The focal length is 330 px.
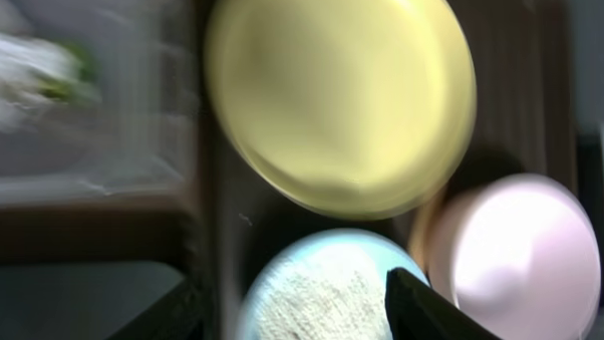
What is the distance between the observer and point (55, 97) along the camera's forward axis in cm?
17.9

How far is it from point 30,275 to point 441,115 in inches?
11.25

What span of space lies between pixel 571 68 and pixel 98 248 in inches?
14.96

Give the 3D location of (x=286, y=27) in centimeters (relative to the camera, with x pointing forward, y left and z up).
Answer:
(22.6, 1.1, 9.9)

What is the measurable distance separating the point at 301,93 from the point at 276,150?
0.044 metres

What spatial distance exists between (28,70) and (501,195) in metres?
0.289

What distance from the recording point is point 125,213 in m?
0.202

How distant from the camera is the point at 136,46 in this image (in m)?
0.203

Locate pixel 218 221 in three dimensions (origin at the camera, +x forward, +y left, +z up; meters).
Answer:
(0.214, 0.055, -0.034)

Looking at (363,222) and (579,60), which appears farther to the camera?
(579,60)

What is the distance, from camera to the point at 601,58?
253mm

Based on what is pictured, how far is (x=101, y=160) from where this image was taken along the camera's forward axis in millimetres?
194

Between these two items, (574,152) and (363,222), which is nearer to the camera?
(363,222)

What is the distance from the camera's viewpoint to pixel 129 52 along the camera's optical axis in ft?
0.662

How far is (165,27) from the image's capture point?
20.8 cm

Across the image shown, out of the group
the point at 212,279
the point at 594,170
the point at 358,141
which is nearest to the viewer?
the point at 212,279

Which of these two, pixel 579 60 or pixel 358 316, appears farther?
pixel 579 60

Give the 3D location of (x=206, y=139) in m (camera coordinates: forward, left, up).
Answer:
(0.213, 0.063, 0.020)

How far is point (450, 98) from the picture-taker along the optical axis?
237 millimetres

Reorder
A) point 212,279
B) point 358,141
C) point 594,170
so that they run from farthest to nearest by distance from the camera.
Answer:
point 594,170, point 358,141, point 212,279

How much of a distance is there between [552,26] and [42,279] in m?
0.419

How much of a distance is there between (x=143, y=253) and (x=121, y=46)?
0.428 feet

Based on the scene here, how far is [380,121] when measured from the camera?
0.239 m
